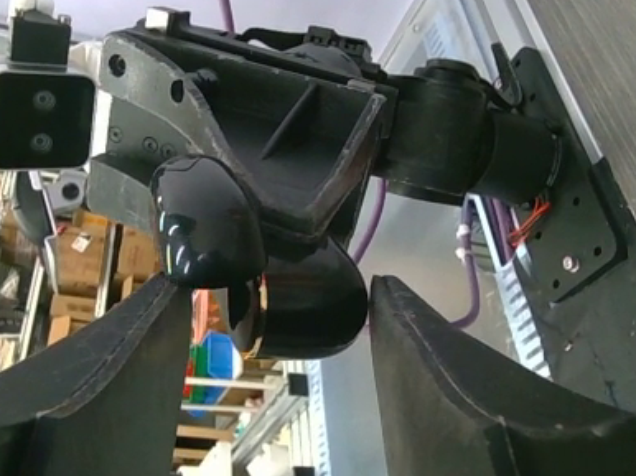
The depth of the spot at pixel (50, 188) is 69.4 cm.
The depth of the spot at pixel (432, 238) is 60.5 cm.
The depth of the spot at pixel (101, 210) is 24.0 cm.
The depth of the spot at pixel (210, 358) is 288.8 cm.
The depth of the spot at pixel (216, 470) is 100.8 cm.
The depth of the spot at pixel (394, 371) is 11.4 cm.
